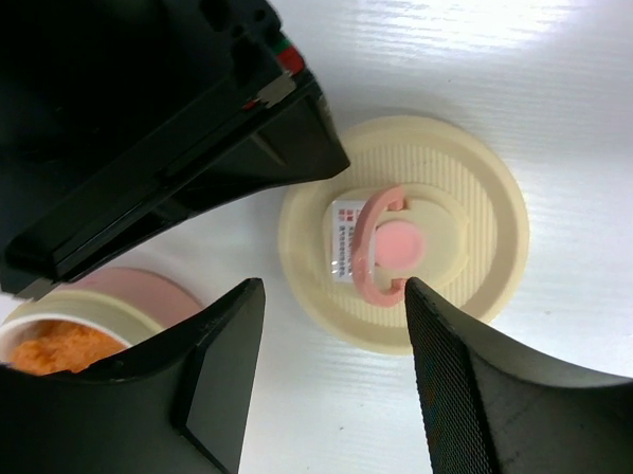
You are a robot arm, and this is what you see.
Point 184,283 is how far from point 249,7? [millimetres] Format: JSON
Answer: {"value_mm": 167}
Point 469,99 is how far from point 78,333? [millimetres] Format: JSON
Answer: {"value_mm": 217}
Point 490,183 is how far from point 49,181? [millimetres] Format: JSON
Answer: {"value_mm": 171}
Which one is more in the foreground, point 490,183 or point 49,181? Format: JSON
Answer: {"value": "point 49,181"}
